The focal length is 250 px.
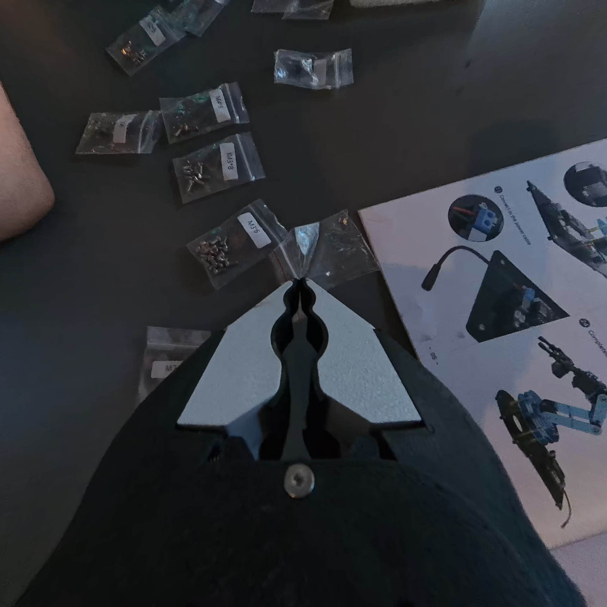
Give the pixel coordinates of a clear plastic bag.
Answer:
[331, 249]

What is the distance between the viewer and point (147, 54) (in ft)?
0.704

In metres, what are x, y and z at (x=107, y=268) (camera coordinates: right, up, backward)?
(-0.132, 0.023, -0.172)

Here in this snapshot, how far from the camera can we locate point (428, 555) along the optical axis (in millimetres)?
41

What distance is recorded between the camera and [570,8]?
8.12 inches

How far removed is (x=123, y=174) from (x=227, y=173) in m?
0.079

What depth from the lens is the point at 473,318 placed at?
15.1 centimetres

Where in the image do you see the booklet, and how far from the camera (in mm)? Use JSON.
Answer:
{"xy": [492, 295], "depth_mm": 154}

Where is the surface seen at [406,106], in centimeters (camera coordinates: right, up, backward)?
(7.8, 14.9, -19.2)

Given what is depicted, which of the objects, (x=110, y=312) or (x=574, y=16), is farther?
(x=574, y=16)

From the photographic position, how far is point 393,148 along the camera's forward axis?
184 millimetres

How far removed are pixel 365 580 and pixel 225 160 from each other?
0.219 meters

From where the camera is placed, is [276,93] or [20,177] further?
[276,93]

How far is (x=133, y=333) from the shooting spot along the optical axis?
162mm

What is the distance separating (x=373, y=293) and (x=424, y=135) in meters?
0.127

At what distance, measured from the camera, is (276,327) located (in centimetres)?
9.8

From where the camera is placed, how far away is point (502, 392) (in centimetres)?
13.7

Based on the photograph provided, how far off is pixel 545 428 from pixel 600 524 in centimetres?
4.4

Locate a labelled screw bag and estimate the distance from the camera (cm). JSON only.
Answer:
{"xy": [235, 243], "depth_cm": 17.2}
